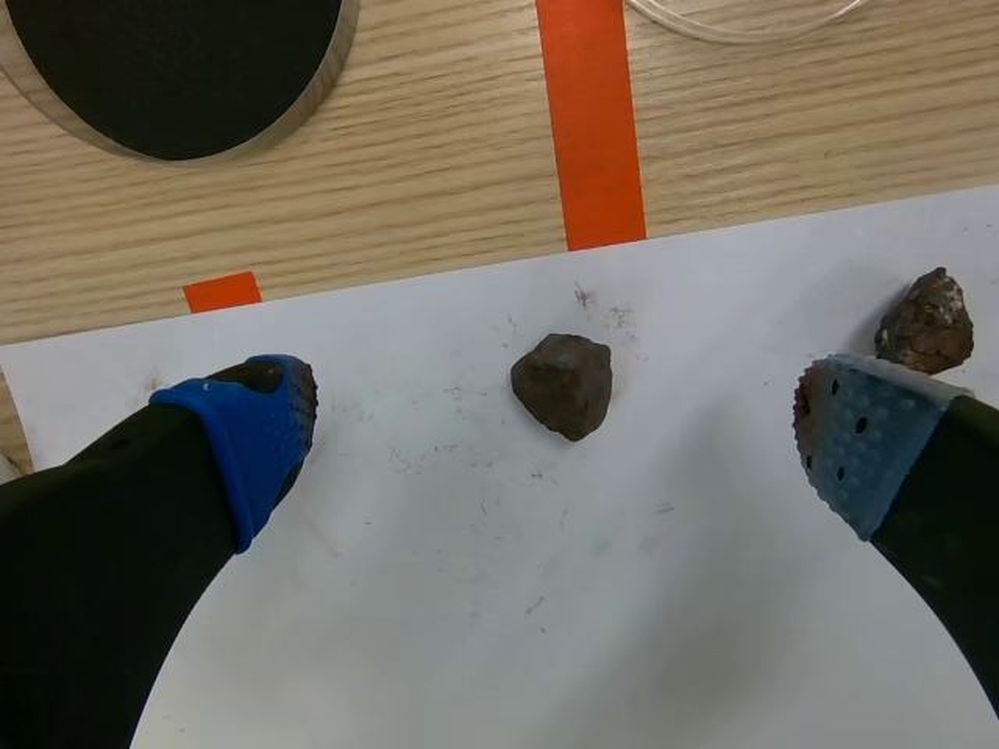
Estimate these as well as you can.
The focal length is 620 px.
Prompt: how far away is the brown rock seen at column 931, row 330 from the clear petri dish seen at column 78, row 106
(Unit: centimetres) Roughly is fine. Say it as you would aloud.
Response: twenty-one centimetres

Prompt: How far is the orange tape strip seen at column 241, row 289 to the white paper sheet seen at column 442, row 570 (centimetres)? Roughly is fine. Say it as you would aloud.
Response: ten centimetres

